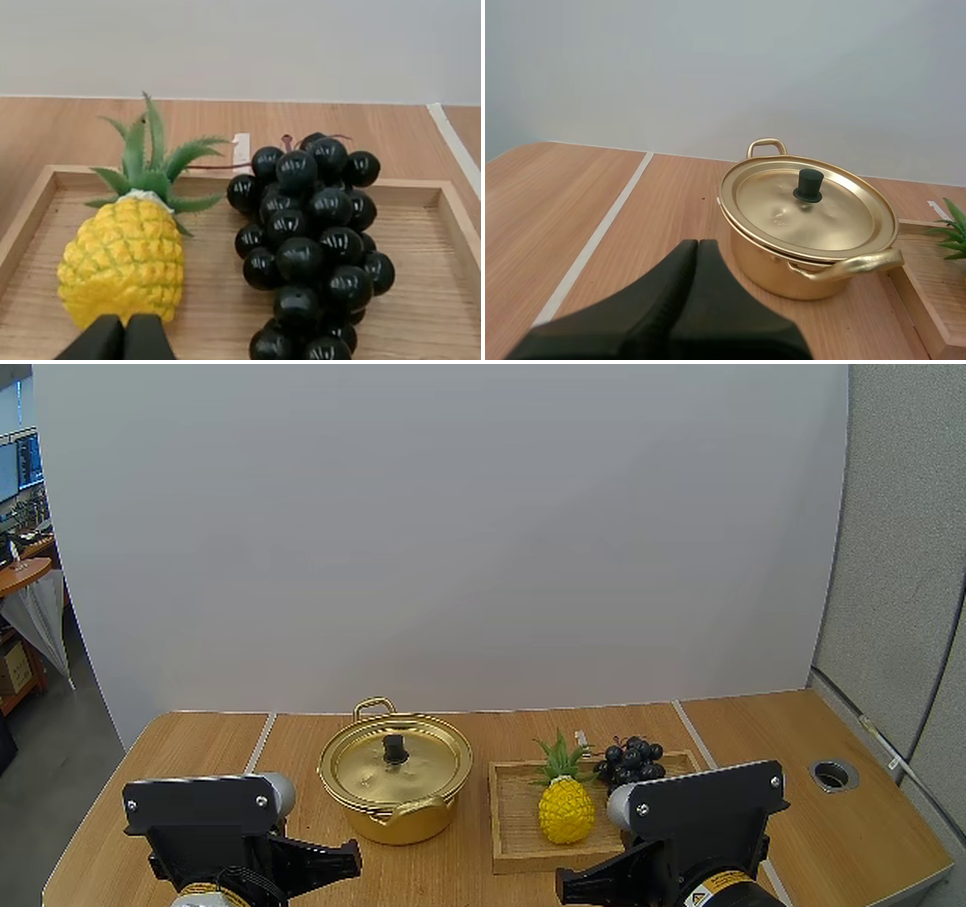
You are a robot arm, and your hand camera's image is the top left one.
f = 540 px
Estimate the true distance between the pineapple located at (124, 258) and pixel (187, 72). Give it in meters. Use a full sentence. The distance separating the pineapple located at (124, 258) and pixel (187, 72) is roughly 0.278 m.
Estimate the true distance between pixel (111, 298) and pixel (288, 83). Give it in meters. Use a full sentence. The distance separating pixel (111, 298) and pixel (288, 83) is roughly 0.301 m.
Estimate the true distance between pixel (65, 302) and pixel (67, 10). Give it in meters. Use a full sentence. The distance separating pixel (65, 302) and pixel (67, 10) is roughly 0.292 m.
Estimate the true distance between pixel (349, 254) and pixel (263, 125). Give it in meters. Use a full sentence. The distance separating pixel (349, 254) and pixel (263, 125) is roughly 0.222 m.
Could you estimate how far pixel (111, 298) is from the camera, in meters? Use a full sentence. The camera sees pixel (111, 298) at a depth of 0.218 m.
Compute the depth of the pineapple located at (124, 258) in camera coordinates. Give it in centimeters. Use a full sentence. The distance from the camera to the pineapple located at (124, 258) is 22.0 cm.
